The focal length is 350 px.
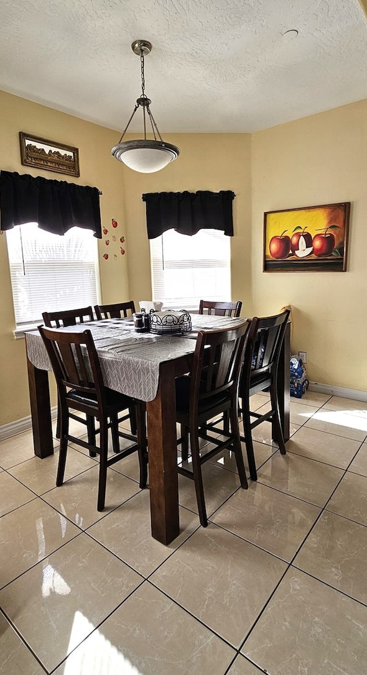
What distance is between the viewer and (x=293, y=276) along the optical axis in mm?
3668

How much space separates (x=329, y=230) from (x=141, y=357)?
101 inches

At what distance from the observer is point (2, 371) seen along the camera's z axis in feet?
9.31

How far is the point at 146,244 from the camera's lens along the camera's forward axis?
3795 millimetres

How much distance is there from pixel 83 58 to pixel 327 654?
3.34 meters

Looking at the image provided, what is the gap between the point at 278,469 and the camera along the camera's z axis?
7.38 feet

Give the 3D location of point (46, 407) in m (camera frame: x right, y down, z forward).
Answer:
(-0.95, 0.48, 2.43)

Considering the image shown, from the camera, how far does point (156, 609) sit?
4.49ft

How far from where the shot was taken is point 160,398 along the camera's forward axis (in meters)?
1.58

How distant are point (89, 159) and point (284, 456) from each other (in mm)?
3144

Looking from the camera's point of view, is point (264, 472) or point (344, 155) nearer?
point (264, 472)

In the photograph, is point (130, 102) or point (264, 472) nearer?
point (264, 472)

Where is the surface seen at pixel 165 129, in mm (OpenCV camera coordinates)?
(-189, -2141, 3579)

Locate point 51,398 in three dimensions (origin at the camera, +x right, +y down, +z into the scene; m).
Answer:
(-1.19, 0.55, 3.18)

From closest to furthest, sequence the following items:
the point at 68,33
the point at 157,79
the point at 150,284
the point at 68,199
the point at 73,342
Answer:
the point at 73,342, the point at 68,33, the point at 157,79, the point at 68,199, the point at 150,284

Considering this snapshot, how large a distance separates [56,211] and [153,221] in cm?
103

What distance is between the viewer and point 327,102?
10.2 feet

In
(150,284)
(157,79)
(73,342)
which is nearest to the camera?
(73,342)

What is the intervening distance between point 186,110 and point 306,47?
117cm

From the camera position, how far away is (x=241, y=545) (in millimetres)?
1661

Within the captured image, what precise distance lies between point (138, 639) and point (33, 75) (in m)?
3.35

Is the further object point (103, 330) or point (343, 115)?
point (343, 115)

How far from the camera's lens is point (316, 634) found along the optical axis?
1.26 meters
